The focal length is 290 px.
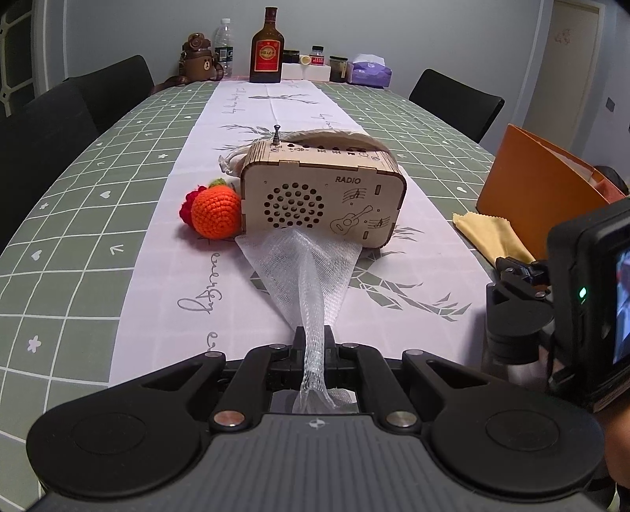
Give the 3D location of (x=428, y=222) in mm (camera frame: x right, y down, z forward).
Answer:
(115, -42, 288)

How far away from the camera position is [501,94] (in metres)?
1.063

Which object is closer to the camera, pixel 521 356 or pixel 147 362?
pixel 521 356

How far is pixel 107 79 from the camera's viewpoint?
45.2 cm

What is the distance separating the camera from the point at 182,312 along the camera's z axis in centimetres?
17.6

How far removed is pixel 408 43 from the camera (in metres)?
0.876

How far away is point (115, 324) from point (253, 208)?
12.7 cm

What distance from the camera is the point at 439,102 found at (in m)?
0.758

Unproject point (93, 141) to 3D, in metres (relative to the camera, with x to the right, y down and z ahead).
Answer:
(-0.415, -0.225, 0.390)

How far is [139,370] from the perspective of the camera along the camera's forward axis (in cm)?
14.1

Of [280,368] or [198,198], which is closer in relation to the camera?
[280,368]

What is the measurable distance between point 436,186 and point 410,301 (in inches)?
8.54

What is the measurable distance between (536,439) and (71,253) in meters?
0.311

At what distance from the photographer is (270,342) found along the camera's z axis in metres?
0.170

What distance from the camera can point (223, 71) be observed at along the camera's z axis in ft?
2.633

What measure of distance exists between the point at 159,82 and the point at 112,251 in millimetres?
954
